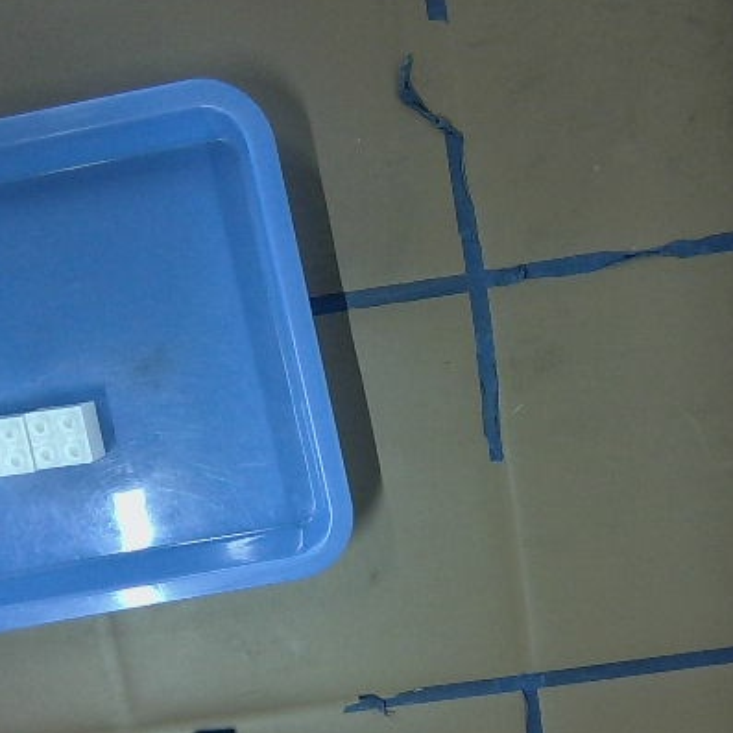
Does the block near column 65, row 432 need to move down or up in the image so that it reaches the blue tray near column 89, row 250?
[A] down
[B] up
[B] up
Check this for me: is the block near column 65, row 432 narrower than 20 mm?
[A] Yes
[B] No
[B] No
